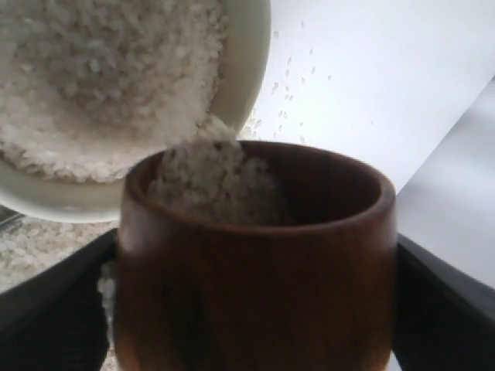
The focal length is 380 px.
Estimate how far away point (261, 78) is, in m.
0.185
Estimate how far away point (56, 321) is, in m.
0.075
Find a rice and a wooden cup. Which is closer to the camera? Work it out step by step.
Rice: pixel (147, 85), depth: about 15.7 cm
Wooden cup: pixel (219, 297), depth: about 7.0 cm
Compare the depths: 7.0 < 15.7
Closer: wooden cup
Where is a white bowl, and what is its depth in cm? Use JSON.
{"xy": [35, 197], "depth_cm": 13.5}
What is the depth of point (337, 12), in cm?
29.2
